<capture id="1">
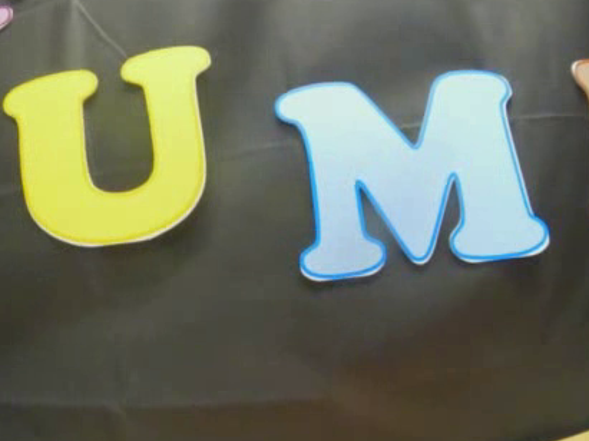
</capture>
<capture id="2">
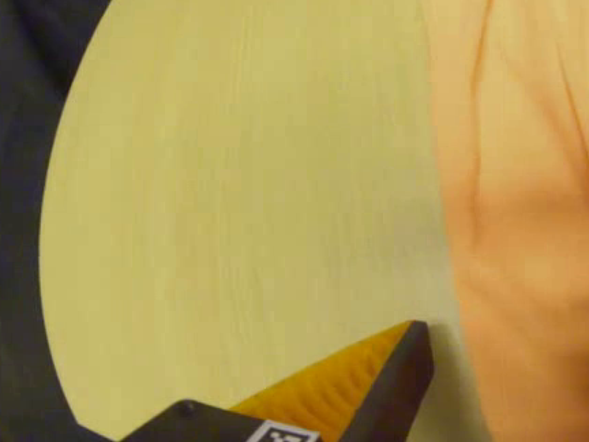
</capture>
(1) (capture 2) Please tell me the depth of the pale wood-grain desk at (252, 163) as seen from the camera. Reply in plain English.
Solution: It's about 230 mm away.
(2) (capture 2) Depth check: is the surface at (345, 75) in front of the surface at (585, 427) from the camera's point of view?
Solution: No.
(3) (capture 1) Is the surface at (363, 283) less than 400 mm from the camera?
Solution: No.
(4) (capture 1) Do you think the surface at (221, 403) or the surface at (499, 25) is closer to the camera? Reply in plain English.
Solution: Closer: the surface at (221, 403)
